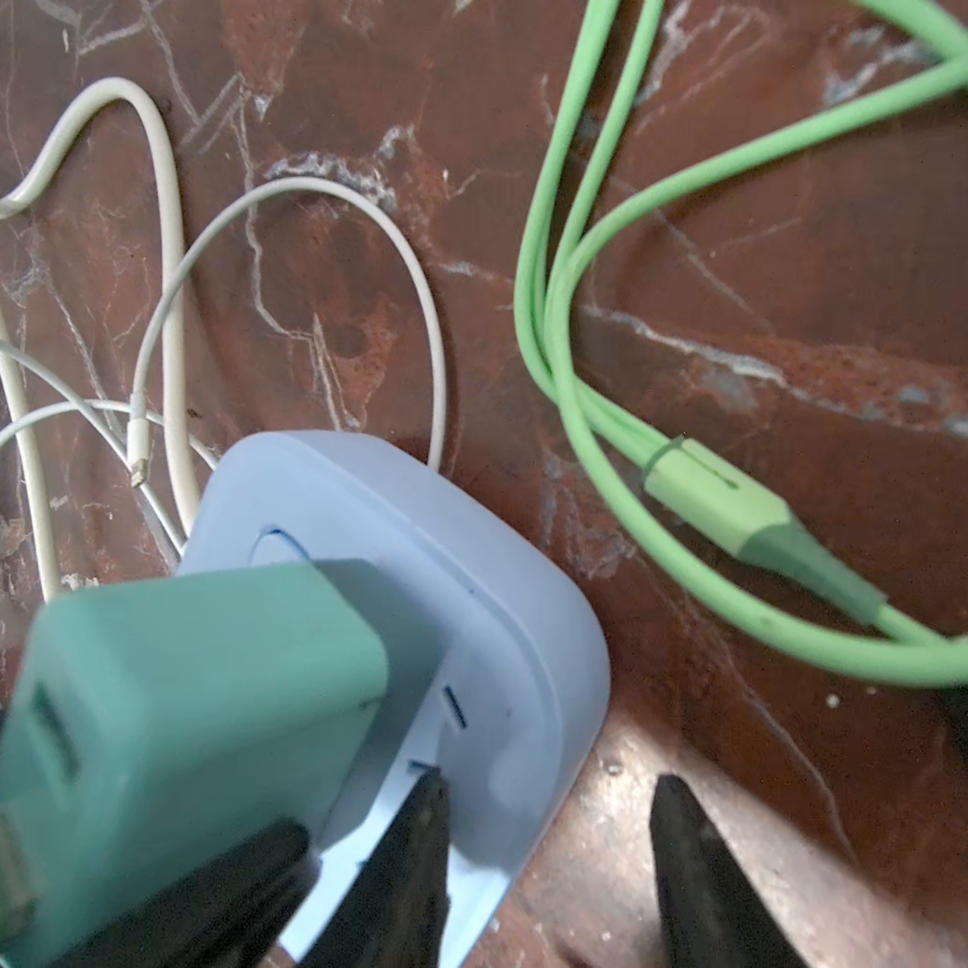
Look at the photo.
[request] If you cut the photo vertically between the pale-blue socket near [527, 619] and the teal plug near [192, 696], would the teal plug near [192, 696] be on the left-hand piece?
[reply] yes
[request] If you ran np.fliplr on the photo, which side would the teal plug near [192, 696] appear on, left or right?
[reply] right
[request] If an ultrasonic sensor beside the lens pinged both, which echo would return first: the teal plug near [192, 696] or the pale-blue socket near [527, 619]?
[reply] the teal plug
